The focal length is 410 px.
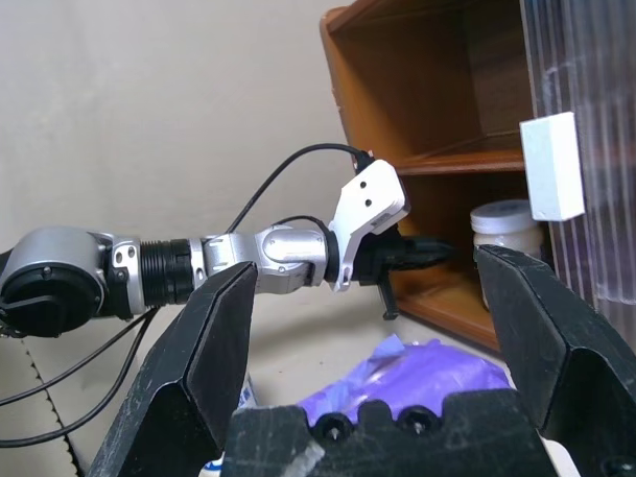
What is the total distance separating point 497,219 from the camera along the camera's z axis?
0.347 metres

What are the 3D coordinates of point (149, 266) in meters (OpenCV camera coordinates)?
(-0.133, 0.022, 0.325)

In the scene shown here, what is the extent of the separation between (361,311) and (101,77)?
30.90 inches

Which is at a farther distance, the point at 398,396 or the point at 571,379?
the point at 398,396

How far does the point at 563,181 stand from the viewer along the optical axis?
23.7 centimetres

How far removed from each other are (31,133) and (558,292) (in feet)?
3.424

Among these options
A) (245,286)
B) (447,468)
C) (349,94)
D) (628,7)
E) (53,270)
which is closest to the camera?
(447,468)

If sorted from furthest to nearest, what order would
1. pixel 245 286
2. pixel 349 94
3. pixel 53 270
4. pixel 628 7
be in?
pixel 349 94
pixel 53 270
pixel 628 7
pixel 245 286

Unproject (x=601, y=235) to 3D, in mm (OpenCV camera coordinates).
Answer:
(172, -2, 246)

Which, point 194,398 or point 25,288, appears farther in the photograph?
point 25,288

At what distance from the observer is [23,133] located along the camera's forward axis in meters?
0.852

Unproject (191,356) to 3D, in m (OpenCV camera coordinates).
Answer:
(-0.021, 0.020, 0.070)

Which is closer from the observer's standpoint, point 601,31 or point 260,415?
point 260,415

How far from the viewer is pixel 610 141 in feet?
0.749

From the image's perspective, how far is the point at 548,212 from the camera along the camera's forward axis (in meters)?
0.246

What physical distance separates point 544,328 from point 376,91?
0.401 metres

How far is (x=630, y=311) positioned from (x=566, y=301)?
22.1 cm

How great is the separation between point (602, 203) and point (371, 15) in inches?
9.89

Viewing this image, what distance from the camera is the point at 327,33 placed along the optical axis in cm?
40.3

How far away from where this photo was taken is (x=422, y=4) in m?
0.381

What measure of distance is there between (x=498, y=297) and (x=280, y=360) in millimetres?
348

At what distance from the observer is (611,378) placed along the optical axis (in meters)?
0.062

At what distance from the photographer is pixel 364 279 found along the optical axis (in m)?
0.393
